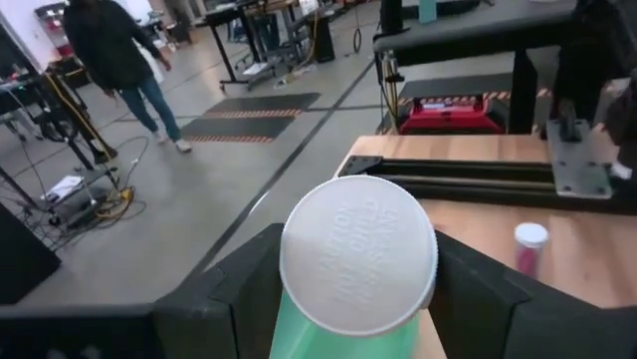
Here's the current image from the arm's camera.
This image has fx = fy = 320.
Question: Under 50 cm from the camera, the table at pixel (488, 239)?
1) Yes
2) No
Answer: 1)

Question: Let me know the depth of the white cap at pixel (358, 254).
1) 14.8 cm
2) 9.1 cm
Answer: 2)

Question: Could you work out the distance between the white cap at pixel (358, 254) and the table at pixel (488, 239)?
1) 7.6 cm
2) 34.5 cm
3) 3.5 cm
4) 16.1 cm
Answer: 2)

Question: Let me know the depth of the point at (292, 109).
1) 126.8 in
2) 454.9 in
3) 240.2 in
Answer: 1)

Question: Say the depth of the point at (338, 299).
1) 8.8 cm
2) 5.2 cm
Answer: 1)

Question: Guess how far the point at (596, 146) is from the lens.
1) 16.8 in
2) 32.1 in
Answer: 1)

